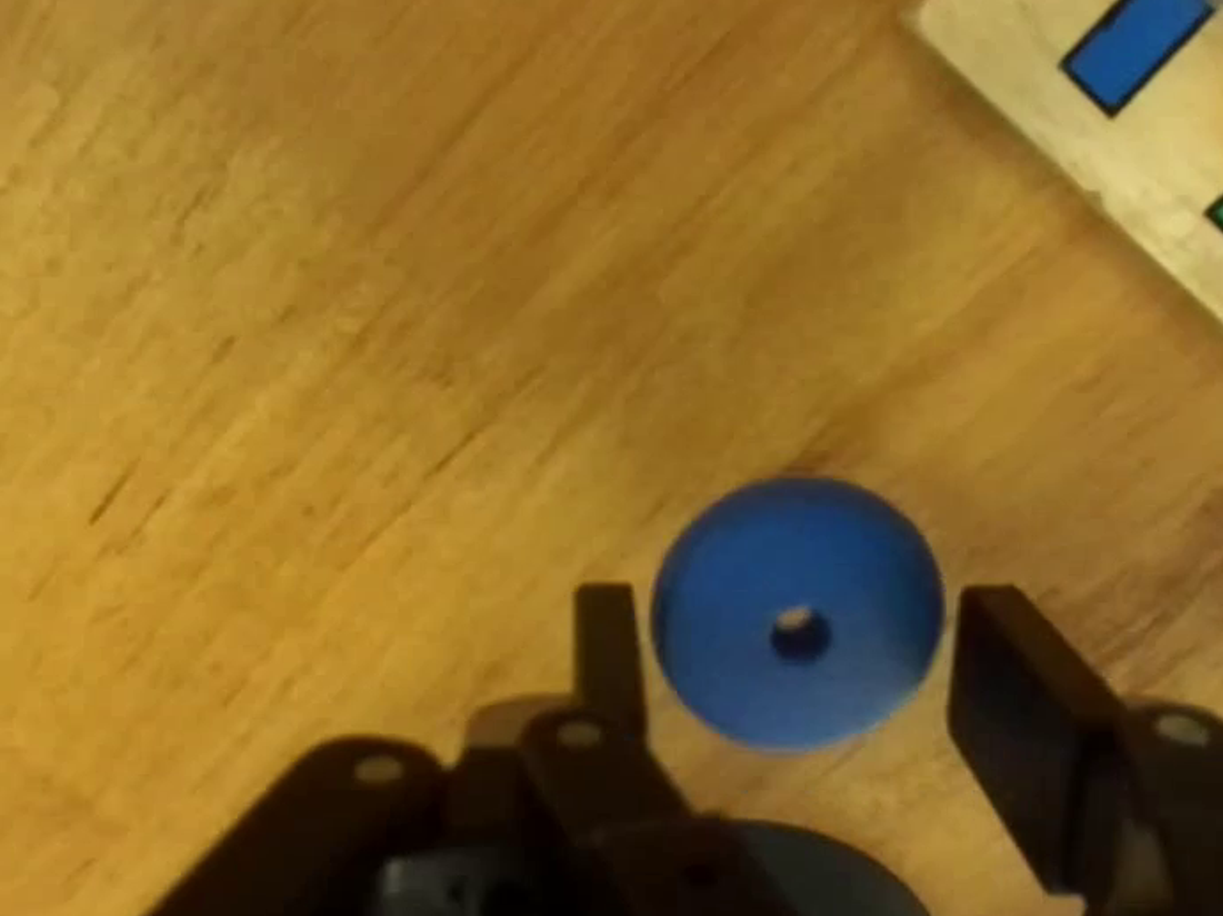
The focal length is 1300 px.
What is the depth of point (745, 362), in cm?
18.6
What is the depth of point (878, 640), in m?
0.17
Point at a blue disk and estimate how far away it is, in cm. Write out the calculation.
Position in the image: (794, 615)
Edge pixels: (696, 714), (898, 512)
Span in the image = sqrt((898 - 696)^2 + (714 - 512)^2) = 286 px
Actual span: about 3.7 cm
Depth = focal length * actual span / span in the image = 1300 * 3.7 / 286 = 16.8 cm
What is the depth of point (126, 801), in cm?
22.2
